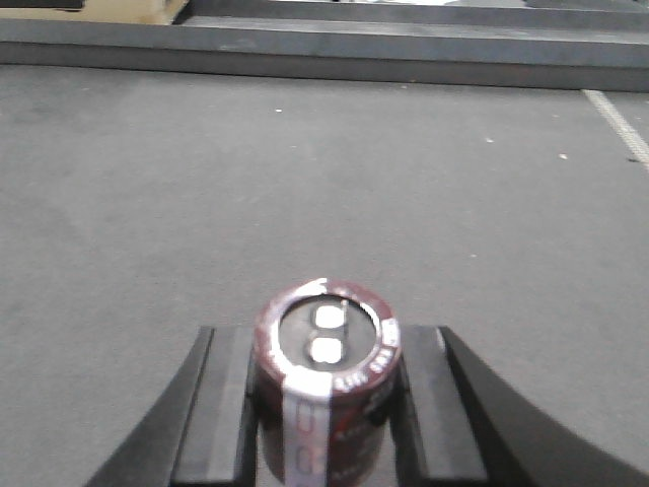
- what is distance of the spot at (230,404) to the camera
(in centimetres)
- The estimated depth of the spot at (230,404) from the camera is 8.8 cm.
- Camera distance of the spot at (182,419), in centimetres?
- The z-distance from the camera to the spot at (182,419) is 8.3 cm.
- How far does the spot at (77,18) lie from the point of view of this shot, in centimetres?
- The spot at (77,18) lies at roughly 81.6 cm from the camera.
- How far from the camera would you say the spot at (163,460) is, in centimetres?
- The distance between the lens and the spot at (163,460) is 7.4 cm.
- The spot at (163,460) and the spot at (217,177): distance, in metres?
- distance from the spot at (163,460) to the spot at (217,177) is roughly 0.558 m
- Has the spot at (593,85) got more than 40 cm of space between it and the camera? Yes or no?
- yes
